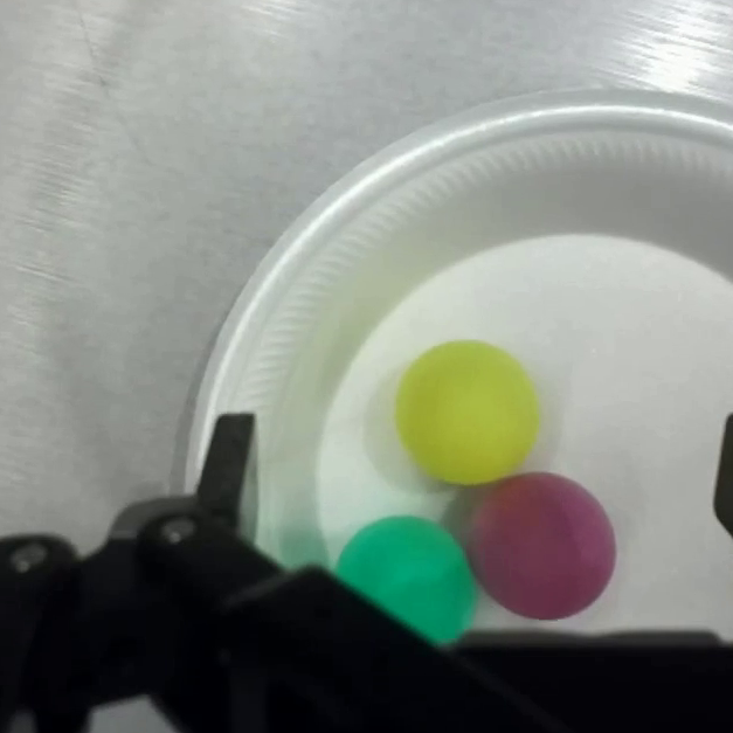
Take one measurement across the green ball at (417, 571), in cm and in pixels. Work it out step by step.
Real size ≈ 3.7 cm
Edge pixels: (358, 531), (473, 610)
Size in the image = sqrt((473 - 358)^2 + (610 - 531)^2) = 140 px
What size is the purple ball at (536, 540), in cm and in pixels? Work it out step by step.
Real size ≈ 3.8 cm
Edge pixels: (487, 491), (595, 599)
Size in the image = sqrt((595 - 487)^2 + (599 - 491)^2) = 153 px
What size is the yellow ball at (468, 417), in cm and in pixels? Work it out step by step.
Real size ≈ 3.9 cm
Edge pixels: (468, 340), (468, 484)
Size in the image = 484 - 340 = 144 px
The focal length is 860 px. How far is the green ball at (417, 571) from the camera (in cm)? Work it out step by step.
Depth = focal length * real size / size in the image = 860 * 3.7 / 140 = 22.7 cm
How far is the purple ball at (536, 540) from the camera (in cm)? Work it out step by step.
Depth = focal length * real size / size in the image = 860 * 3.8 / 153 = 21.4 cm
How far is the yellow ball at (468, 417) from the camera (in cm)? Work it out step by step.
Depth = focal length * real size / size in the image = 860 * 3.9 / 144 = 23.3 cm
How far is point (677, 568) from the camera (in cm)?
25.0
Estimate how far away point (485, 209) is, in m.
0.243
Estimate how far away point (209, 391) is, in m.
0.239
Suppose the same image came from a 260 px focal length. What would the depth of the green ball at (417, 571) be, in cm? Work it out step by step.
Depth = focal length * real size / size in the image = 260 * 3.7 / 140 = 6.9 cm
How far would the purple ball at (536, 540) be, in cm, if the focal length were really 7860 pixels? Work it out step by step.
Depth = focal length * real size / size in the image = 7860 * 3.8 / 153 = 195.2 cm
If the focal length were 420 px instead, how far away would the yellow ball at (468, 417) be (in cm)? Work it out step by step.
Depth = focal length * real size / size in the image = 420 * 3.9 / 144 = 11.4 cm
